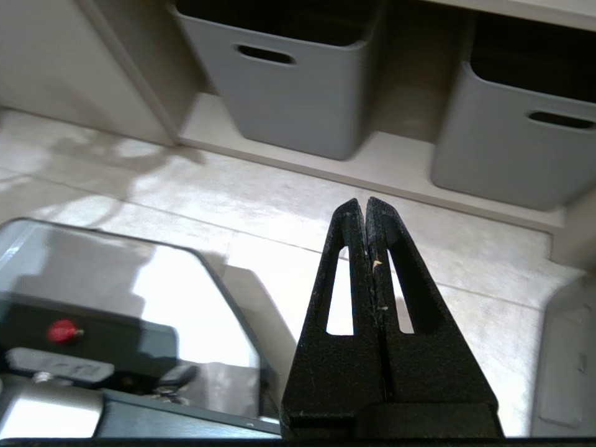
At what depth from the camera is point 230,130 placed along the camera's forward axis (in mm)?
805

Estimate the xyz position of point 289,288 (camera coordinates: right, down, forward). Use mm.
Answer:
(-14, 116, 719)

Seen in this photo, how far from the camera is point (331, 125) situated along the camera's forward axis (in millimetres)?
640

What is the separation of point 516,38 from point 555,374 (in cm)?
57.5

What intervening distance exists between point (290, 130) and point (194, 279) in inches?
13.28

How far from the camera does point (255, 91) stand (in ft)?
2.030

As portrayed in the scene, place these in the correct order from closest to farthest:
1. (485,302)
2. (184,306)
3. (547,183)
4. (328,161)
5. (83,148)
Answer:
(184,306)
(547,183)
(485,302)
(328,161)
(83,148)

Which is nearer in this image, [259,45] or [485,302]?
[259,45]

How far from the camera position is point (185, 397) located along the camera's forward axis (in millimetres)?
429

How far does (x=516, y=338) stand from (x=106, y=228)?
774mm

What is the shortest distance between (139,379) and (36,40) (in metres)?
0.511

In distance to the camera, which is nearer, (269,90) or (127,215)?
(269,90)

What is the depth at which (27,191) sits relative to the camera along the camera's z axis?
2.778 feet

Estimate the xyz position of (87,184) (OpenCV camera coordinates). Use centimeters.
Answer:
(-42.1, -7.9, 83.7)

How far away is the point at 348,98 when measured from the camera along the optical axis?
1.856 feet

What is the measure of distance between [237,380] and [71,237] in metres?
0.270

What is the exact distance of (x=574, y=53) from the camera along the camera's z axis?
67.0 centimetres

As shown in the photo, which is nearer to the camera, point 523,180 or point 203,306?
point 203,306

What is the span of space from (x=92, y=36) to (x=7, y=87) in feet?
1.232

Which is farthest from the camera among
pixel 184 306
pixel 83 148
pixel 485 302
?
pixel 83 148

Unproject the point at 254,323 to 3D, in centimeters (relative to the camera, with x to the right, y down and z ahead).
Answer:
(-7.4, 17.4, 69.9)

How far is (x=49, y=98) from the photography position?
0.794 metres

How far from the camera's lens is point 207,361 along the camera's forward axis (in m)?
0.439
